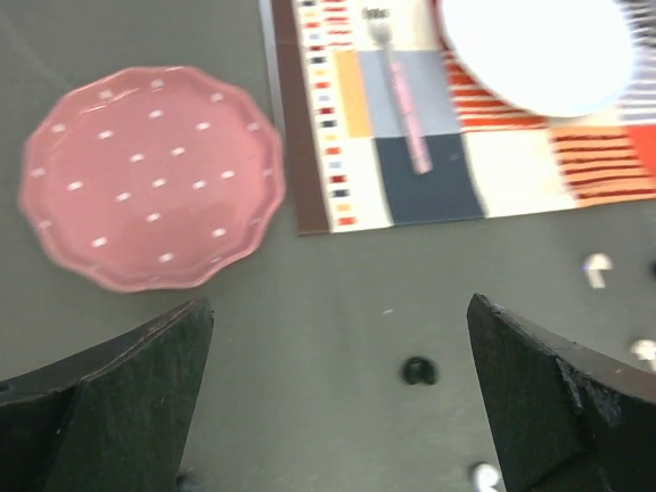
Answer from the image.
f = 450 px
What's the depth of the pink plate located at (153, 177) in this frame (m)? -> 0.364
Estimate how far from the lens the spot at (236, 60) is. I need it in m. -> 0.420
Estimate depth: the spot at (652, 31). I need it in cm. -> 50.7
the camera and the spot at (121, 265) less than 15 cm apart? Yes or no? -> no
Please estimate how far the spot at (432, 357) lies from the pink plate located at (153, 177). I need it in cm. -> 27.0
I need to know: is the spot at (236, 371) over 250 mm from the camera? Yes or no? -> yes
